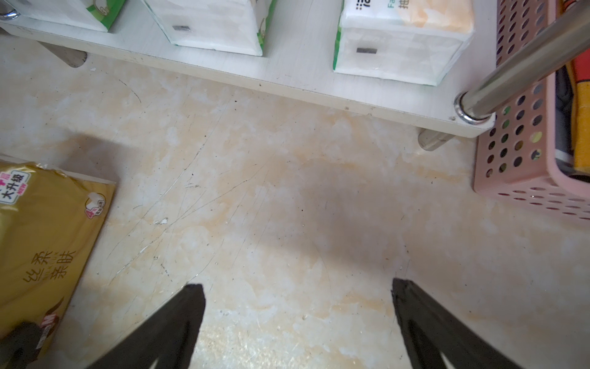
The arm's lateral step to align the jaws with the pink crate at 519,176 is 7.4 inches right.
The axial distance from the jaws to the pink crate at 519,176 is 3.8 inches.
